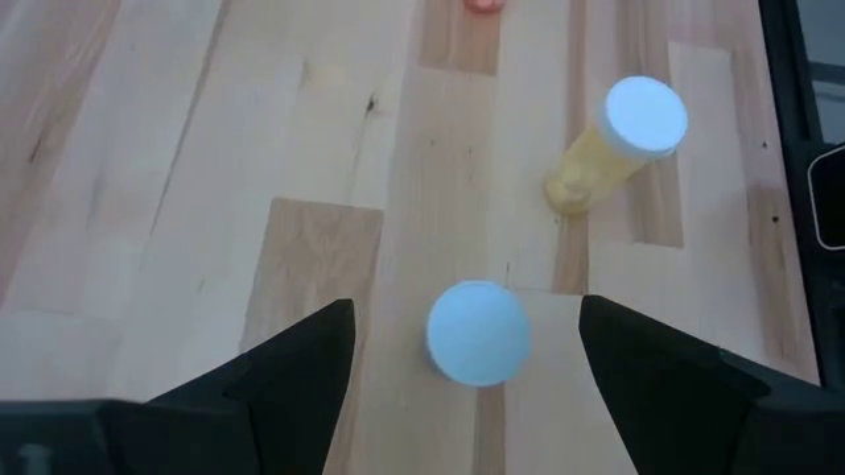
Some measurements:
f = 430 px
> To line the hand up with the yellow bottle at [622, 139], how far left or right, and how far up or down (cm)? Roughly is fine. Reply in plain English.
The offset is 5 centimetres to the right and 4 centimetres up.
> In the direction the gripper is pointing, how far off is the yellow bottle at [622, 139] (cm)? Roughly is fine. Reply in plain English.
About 4 centimetres along the axis.
